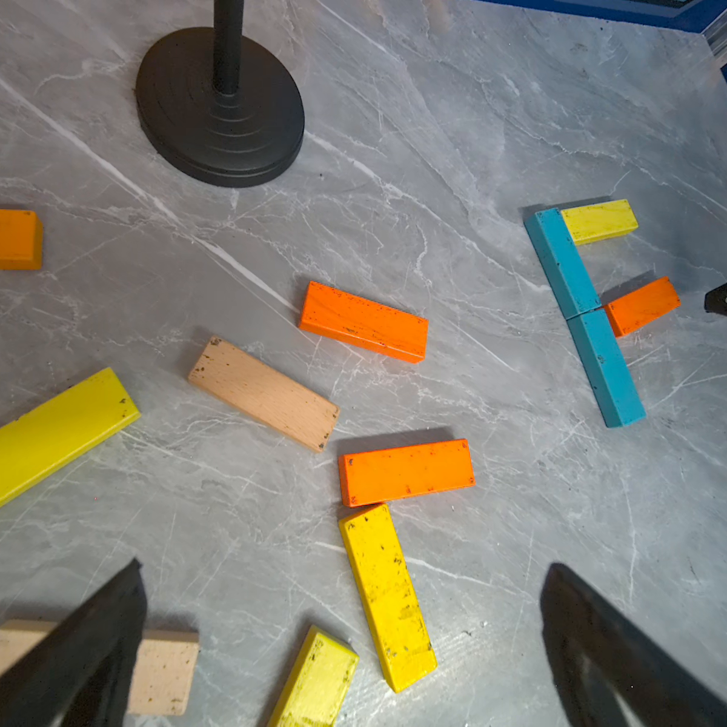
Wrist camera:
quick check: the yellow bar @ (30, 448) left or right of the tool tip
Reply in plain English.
Confirmed: left.
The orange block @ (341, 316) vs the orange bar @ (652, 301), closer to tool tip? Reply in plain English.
the orange block
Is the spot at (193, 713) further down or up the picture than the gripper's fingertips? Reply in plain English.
The spot at (193, 713) is further down in the picture.
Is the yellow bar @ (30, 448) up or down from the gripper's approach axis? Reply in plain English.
Move down.
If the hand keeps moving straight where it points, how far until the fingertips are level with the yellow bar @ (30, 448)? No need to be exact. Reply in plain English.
Approx. 98 millimetres.
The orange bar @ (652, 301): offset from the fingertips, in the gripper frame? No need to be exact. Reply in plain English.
Shift 277 millimetres to the right, 37 millimetres down and 288 millimetres forward.
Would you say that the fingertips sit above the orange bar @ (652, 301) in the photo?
No.
